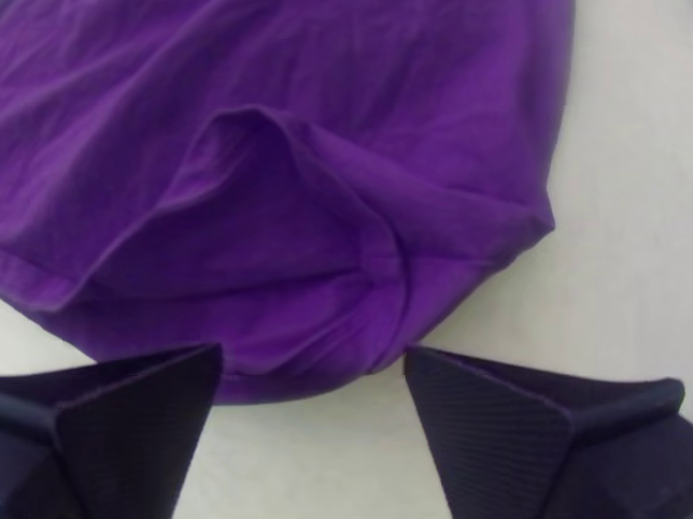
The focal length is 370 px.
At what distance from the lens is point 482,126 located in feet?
0.474

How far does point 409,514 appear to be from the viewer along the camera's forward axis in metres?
0.152

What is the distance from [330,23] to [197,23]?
0.195ft

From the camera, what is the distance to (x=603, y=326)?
166mm

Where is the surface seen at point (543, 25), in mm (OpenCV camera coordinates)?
(118, -134, 161)

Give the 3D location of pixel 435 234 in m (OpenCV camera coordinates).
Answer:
(0.031, -0.009, 0.127)

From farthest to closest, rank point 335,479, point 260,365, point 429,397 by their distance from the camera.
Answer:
point 335,479 → point 260,365 → point 429,397

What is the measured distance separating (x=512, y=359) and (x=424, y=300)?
69 mm

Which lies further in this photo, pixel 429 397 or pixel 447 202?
pixel 447 202

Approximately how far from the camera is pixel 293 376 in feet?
0.405

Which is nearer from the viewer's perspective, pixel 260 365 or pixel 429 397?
pixel 429 397

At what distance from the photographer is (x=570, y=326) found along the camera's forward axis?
163 millimetres

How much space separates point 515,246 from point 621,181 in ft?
0.378

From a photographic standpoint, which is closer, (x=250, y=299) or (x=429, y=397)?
(x=429, y=397)

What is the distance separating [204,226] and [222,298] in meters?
0.027

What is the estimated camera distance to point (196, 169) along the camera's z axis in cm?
12.3

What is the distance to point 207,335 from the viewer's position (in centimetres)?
12.8

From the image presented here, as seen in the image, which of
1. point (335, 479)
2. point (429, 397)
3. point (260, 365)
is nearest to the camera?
point (429, 397)

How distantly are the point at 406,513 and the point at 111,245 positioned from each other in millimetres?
183

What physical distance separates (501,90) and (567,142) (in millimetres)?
53

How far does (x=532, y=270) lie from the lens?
0.162 meters

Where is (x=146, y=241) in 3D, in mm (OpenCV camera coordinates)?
(-74, -7, 123)

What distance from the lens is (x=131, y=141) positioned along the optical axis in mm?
129
